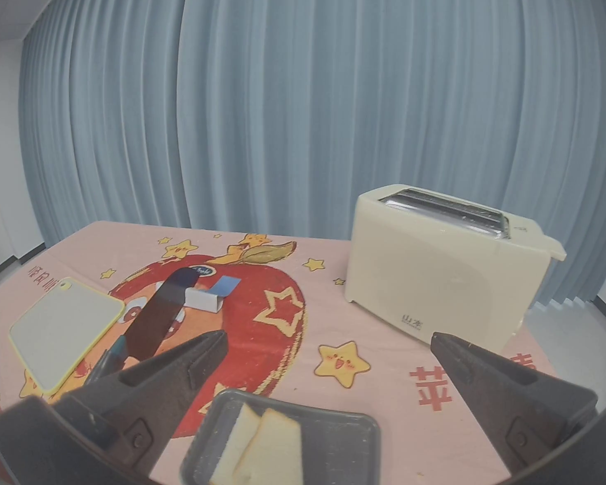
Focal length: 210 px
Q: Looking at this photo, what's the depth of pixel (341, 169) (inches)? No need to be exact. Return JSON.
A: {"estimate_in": 34}
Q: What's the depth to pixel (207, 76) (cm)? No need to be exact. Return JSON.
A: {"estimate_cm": 80}
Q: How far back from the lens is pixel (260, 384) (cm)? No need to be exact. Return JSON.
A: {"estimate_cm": 21}
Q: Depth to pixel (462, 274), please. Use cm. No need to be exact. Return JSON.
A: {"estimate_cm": 17}
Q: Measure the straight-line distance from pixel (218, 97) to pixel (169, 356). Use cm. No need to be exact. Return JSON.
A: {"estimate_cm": 106}
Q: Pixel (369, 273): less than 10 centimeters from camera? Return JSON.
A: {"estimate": false}
